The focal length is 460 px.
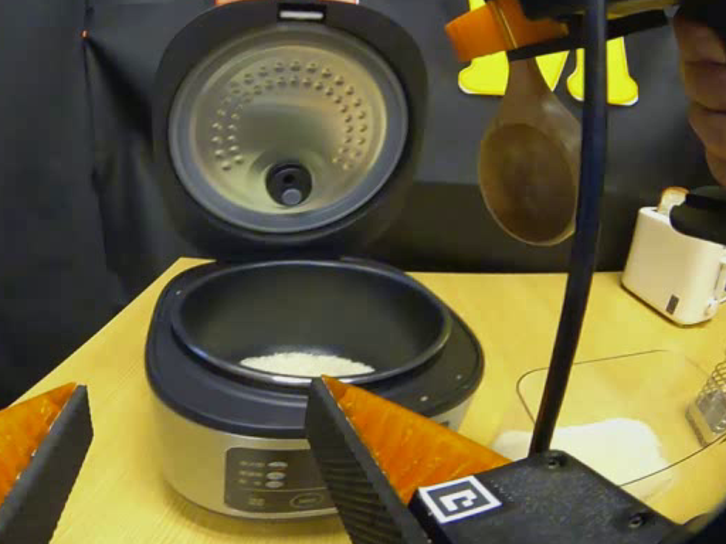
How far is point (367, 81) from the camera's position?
304mm

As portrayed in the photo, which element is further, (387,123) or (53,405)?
(387,123)

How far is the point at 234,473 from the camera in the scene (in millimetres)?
210

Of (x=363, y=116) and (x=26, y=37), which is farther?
(x=26, y=37)

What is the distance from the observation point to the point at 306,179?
1.155ft

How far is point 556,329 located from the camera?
58.5 cm

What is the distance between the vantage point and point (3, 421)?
90mm

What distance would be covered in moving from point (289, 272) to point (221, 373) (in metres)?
0.167

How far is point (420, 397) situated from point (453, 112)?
590 millimetres

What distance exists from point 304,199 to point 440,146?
1.363 feet

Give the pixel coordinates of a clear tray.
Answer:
[579, 383]

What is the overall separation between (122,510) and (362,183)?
0.340m

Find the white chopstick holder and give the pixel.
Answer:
(675, 264)

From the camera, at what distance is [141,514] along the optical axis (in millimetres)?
247

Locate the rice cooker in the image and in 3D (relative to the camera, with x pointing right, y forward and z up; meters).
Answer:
[294,458], at (-0.026, 0.203, -0.104)

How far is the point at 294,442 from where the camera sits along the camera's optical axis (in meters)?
0.198

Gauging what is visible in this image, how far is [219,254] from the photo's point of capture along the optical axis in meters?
0.376

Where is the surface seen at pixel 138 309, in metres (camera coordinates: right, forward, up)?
(-0.291, 0.541, -0.064)

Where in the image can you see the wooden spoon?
(529,170)

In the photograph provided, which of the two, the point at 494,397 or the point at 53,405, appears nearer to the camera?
the point at 53,405

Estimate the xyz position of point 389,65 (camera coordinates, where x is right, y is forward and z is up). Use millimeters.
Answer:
(28, 294, 163)
